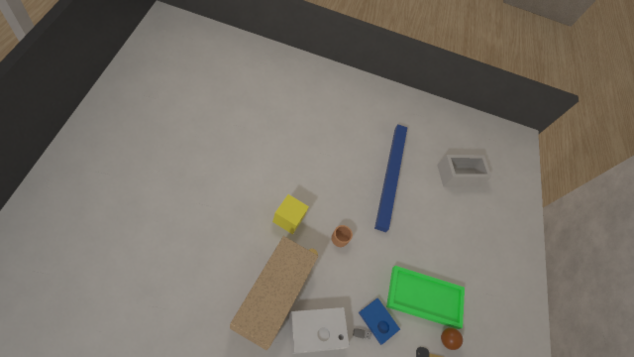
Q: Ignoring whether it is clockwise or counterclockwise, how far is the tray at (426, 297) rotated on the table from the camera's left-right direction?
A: ~14°
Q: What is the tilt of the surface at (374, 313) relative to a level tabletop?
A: ~0°
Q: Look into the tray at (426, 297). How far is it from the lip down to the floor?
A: ~9 millimeters
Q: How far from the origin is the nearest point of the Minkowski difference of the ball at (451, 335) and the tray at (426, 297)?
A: ~7 millimeters
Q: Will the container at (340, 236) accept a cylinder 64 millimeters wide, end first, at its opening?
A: no
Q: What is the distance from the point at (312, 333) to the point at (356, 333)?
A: ~90 millimeters
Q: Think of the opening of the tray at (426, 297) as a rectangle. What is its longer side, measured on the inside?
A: ~137 millimeters
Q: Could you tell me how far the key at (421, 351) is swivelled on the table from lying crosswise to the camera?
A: ~10°
